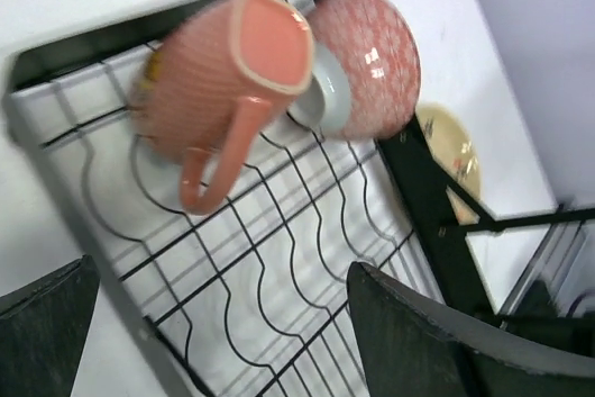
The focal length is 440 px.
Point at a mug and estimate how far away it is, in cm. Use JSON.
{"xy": [234, 64], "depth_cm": 20.3}
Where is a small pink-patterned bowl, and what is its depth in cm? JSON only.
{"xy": [354, 21], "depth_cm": 28.8}
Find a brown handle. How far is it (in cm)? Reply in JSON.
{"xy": [252, 115], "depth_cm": 21.8}
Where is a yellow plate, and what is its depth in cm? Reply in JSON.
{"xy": [446, 135], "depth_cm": 51.0}
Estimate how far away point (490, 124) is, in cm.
59.2
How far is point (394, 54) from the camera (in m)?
0.29
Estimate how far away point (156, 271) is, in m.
0.29
